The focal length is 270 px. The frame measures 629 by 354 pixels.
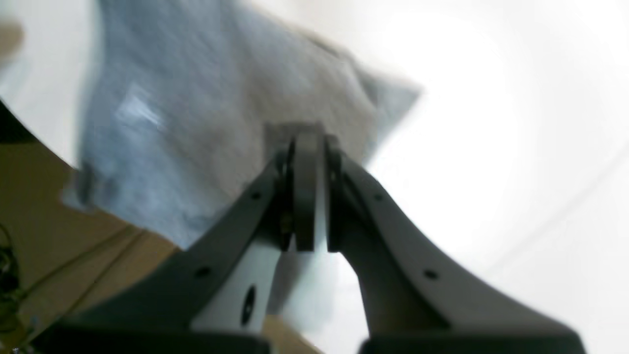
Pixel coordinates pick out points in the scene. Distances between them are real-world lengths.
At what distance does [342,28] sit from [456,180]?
142mm

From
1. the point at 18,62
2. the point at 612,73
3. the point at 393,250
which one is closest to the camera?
the point at 393,250

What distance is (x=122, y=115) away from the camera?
22.9cm

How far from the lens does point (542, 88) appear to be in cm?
18.5

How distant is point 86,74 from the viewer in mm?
238

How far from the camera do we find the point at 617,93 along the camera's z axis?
0.583 ft

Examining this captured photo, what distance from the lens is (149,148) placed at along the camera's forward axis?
0.226 m

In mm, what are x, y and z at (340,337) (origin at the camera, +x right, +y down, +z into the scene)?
(24, 155, 261)

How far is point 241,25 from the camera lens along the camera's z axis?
7.90 inches

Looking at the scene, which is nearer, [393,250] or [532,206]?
[393,250]

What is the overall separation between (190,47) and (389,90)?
15.7cm

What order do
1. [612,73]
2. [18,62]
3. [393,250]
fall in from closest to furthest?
[393,250] → [612,73] → [18,62]

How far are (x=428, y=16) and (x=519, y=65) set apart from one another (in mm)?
71

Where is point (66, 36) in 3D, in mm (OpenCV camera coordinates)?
(-218, -124, 232)

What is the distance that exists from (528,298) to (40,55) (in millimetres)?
478

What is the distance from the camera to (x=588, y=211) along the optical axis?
19.8 centimetres

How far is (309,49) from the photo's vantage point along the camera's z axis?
196 mm

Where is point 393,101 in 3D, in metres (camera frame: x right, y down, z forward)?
(0.056, -0.055, 0.194)

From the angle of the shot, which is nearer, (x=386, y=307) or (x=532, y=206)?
(x=386, y=307)

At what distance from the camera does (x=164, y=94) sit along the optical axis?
0.220 metres

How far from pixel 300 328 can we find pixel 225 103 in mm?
222

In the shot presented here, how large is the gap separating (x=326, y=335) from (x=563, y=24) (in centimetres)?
31.1
